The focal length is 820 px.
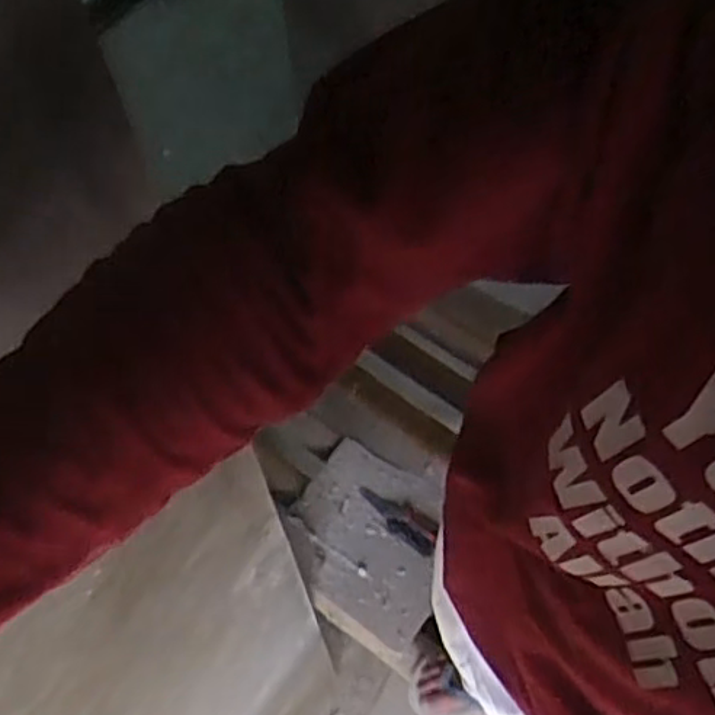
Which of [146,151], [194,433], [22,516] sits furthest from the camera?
[146,151]

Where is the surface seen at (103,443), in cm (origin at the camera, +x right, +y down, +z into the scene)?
(-9.4, 3.2, 30.1)

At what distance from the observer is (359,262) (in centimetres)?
31.9

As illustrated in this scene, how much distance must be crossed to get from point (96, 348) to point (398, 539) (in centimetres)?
129.8

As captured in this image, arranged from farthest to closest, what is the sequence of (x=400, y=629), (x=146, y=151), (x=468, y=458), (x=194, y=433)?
(x=400, y=629)
(x=468, y=458)
(x=146, y=151)
(x=194, y=433)

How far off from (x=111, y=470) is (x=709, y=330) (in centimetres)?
22.0

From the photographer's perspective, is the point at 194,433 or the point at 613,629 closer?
the point at 194,433

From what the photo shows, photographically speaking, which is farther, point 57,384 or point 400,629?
point 400,629

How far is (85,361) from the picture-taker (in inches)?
11.99

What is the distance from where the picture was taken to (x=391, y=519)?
157.2 cm

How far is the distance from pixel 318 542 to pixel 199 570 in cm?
72.8

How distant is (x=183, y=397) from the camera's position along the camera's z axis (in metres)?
0.32

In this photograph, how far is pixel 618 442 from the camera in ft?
1.10

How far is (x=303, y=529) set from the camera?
62.51 inches

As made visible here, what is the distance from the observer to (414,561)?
59.43 inches

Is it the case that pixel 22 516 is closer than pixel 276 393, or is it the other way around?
pixel 22 516

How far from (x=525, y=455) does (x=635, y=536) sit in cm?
8.4

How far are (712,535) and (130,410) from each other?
0.757 ft

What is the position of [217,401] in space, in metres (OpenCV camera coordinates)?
(-0.057, 0.018, 0.332)

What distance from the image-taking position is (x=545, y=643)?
54.1 centimetres

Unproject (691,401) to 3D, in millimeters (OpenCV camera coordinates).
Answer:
(116, 15, 283)

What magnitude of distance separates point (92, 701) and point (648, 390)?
65.6 cm

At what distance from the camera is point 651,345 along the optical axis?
292 mm
